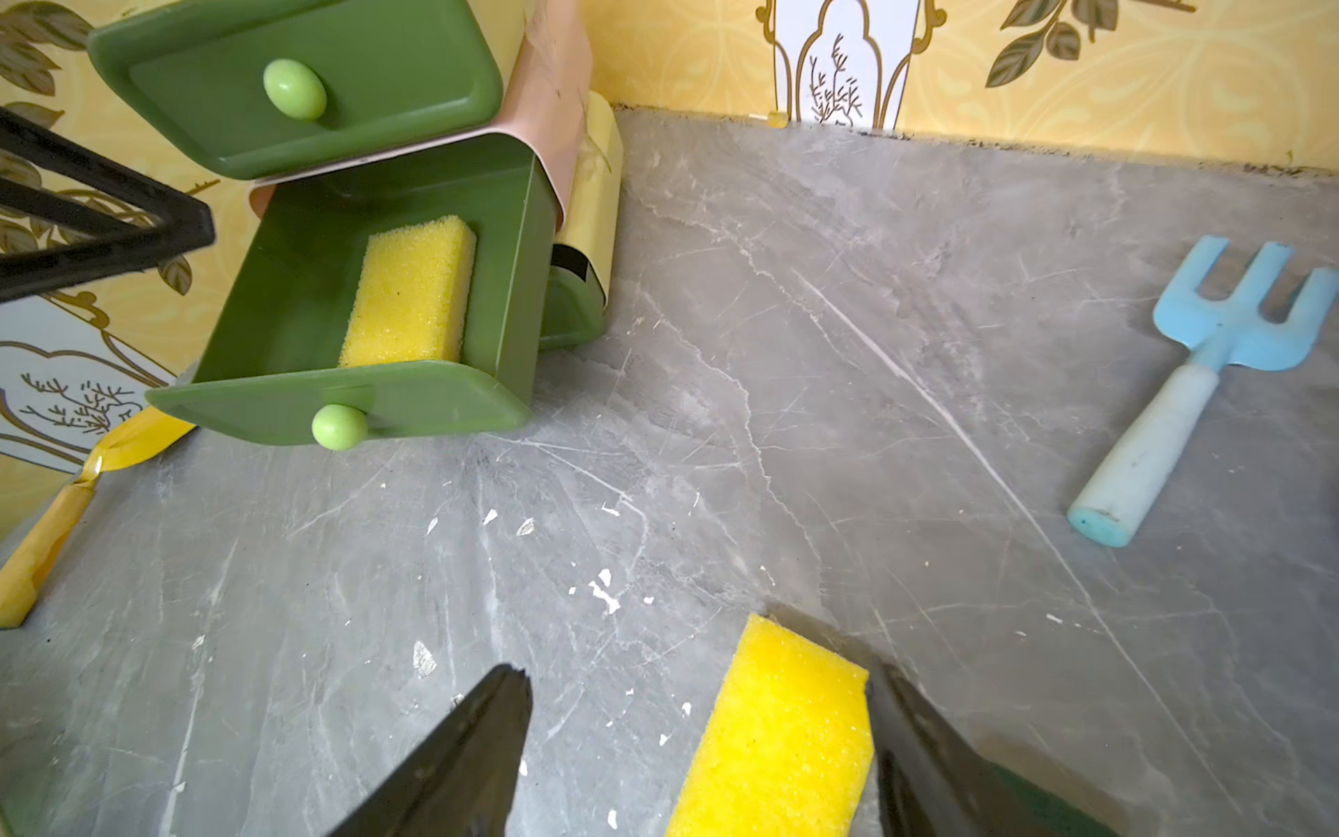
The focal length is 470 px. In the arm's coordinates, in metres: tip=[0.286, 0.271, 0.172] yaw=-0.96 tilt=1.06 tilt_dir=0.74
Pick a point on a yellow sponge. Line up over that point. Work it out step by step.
Yellow sponge: pixel (778, 771)
Spot straight below the gripper: (753, 727)
Gap right in the picture ≈ 0.009 m
Gap up in the picture ≈ -0.015 m
Picture right, in the arm's axes = (cos(yaw), sin(yaw)) = (cos(-0.96), sin(-0.96)) = (0.574, -0.819)
Picture up, in the arm's axes = (-sin(yaw), cos(yaw)) = (0.819, 0.574)
Move = gap right · picture right + gap up · picture up = 0.009 · (0.574, -0.819) + (-0.015) · (0.819, 0.574) = (-0.007, -0.016) m
Goal = tip + move = (0.286, 0.271) + (-0.007, -0.016) = (0.279, 0.255) m
Length of the move = √((-0.007)² + (-0.016)²) = 0.017 m
Lined up before the move (within 0.02 m)? 0.017 < 0.02, so yes
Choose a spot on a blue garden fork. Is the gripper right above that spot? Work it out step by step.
Blue garden fork: pixel (1224, 333)
Spot straight below the gripper: (753, 727)
Gap right in the picture ≈ 0.262 m
Gap up in the picture ≈ 0.168 m
Picture right, in the arm's axes = (cos(yaw), sin(yaw)) = (cos(-0.96), sin(-0.96)) = (0.574, -0.819)
Picture up, in the arm's axes = (-sin(yaw), cos(yaw)) = (0.819, 0.574)
Move = gap right · picture right + gap up · picture up = 0.262 · (0.574, -0.819) + 0.168 · (0.819, 0.574) = (0.288, -0.118) m
Goal = tip + move = (0.286, 0.271) + (0.288, -0.118) = (0.574, 0.153) m
Length of the move = √(0.288² + (-0.118)²) = 0.311 m
Lined up (within 0.02 m)? 0.311 ≥ 0.02, so no
